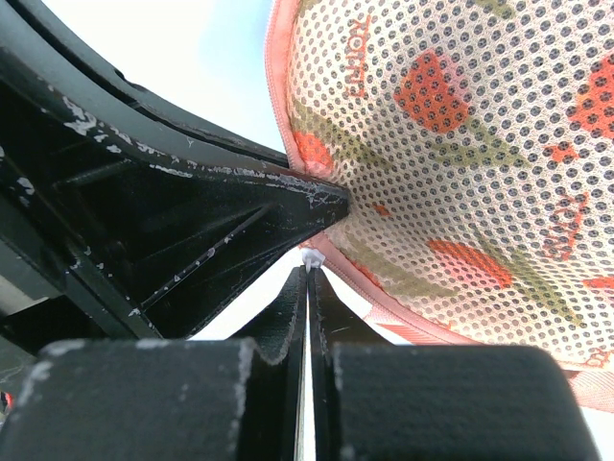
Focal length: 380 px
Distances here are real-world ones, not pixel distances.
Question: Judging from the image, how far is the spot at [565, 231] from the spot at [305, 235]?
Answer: A straight line from the spot at [565, 231] to the spot at [305, 235] would be 81 millimetres long.

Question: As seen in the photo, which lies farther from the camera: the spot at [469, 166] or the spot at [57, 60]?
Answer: Of the spot at [469, 166] and the spot at [57, 60], the one farther from the camera is the spot at [469, 166].

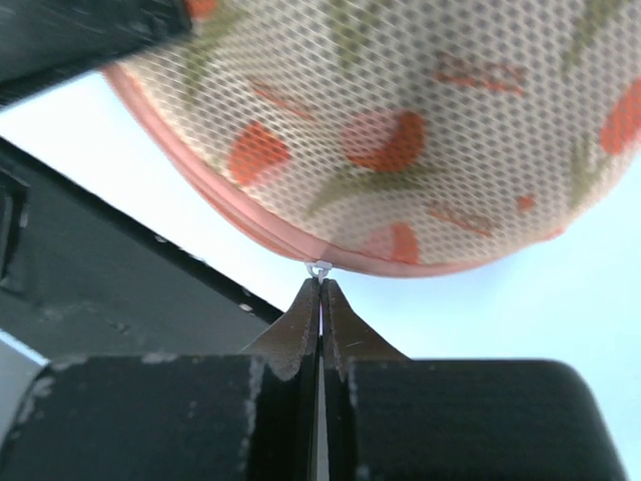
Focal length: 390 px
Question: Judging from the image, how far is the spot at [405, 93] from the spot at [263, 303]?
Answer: A straight line from the spot at [405, 93] to the spot at [263, 303] would be 126 millimetres long.

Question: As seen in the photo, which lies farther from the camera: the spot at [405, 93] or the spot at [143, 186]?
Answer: Of the spot at [405, 93] and the spot at [143, 186], the one farther from the camera is the spot at [143, 186].

